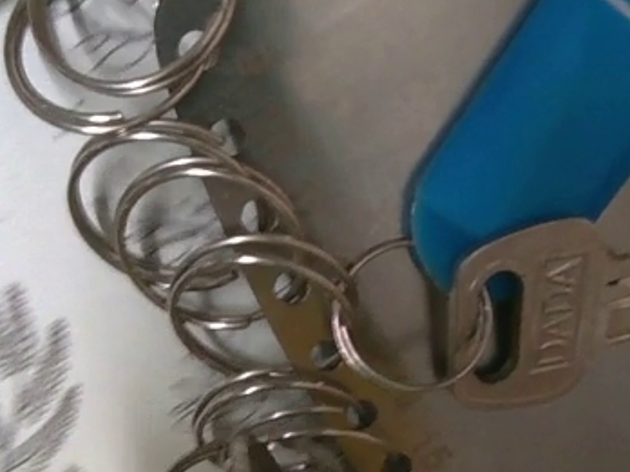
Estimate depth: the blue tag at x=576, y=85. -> approx. 8.5 cm
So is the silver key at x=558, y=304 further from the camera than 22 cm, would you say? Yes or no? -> no
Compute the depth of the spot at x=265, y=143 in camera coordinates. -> approx. 8.9 cm
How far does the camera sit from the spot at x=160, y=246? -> approx. 9.0 cm
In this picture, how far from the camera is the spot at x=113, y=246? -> approx. 8.8 cm
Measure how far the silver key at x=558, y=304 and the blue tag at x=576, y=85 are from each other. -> approx. 2.7 cm
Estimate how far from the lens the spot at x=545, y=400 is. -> approx. 9.7 cm
